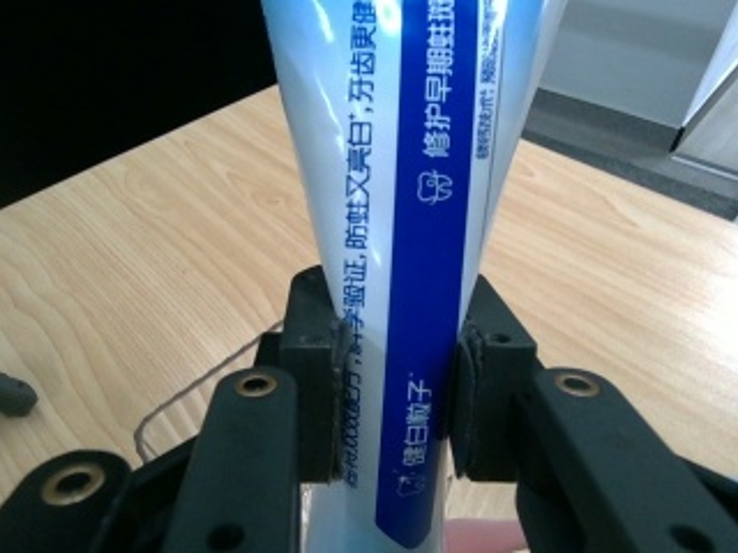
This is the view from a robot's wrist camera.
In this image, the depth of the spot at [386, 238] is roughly 8 centimeters.
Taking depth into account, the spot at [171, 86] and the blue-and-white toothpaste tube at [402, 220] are 80 centimeters apart.
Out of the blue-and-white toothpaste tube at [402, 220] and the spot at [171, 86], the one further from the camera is the spot at [171, 86].
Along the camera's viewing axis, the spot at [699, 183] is 134 centimeters out.
